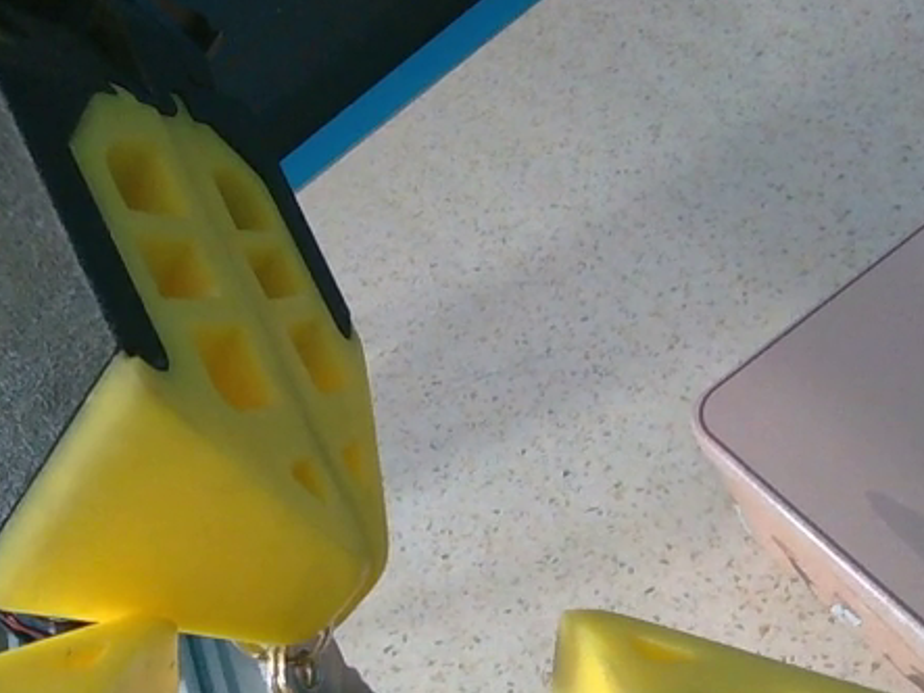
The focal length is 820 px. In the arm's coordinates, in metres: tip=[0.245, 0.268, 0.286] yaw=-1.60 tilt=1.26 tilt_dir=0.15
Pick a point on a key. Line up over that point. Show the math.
Key: pixel (328, 689)
Spot straight below the gripper: (359, 650)
Offset right in the image ≈ -0.008 m
Offset up in the image ≈ 0.000 m
Image right, in the arm's axes = (cos(yaw), sin(yaw)) = (cos(-1.60), sin(-1.60)) = (-0.029, -1.000)
Image up, in the arm's axes = (-sin(yaw), cos(yaw)) = (1.000, -0.029)
Move = offset right × image right + offset up × image up = -0.008 × (-0.029, -1.000) + 0.000 × (1.000, -0.029) = (0.000, 0.008) m
Target = tip + move = (0.245, 0.268) + (0.000, 0.008) = (0.245, 0.276) m
Length of the move = √(0.000² + 0.008²) = 0.008 m
Lined up to begin with (within 0.02 m)? 0.008 < 0.02, so yes
